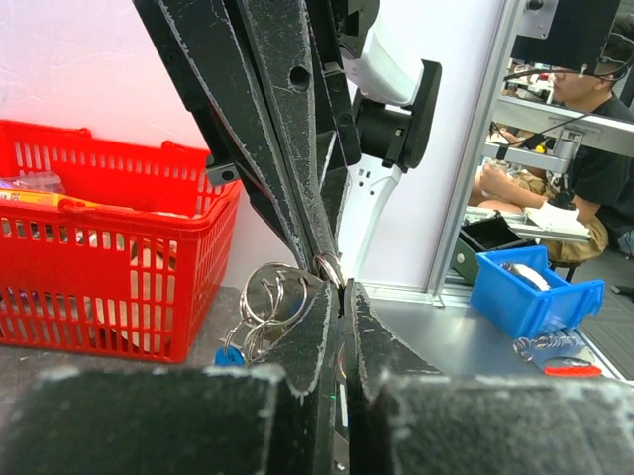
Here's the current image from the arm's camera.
How far away does pixel (345,182) sit from the point where this was shot?
Answer:
Pixel (345,182) sits about 0.209 meters away.
How far into the scene is pixel (515,214), counting from the camera?
Answer:
Maybe 1.351 meters.
From the camera, how far is pixel (124,229)?
Answer:
Depth: 0.497 meters.
Depth-wise, which is further back, pixel (436,189) or pixel (297,249)?
Answer:
Pixel (436,189).
Now find how far pixel (622,19) is from pixel (297,249).
Answer:
Straight line: 0.992 meters.
Is pixel (622,19) less than 2 meters from the camera?
Answer:
Yes
Estimate how far from the lens pixel (117,197) is.
Answer:
Around 0.795 meters.
